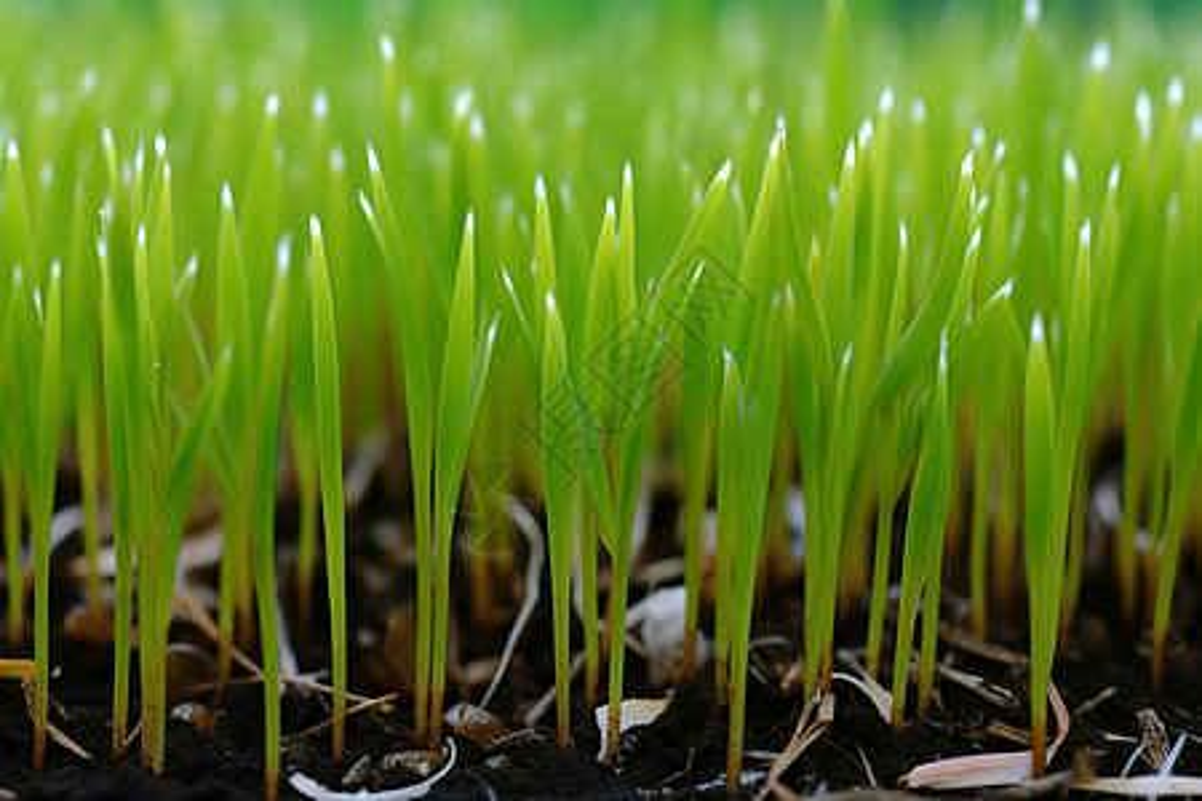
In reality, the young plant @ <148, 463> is 1.2 cm wide.
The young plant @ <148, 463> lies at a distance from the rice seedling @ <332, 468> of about 2.5 cm.
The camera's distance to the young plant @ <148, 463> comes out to 27.9 cm.
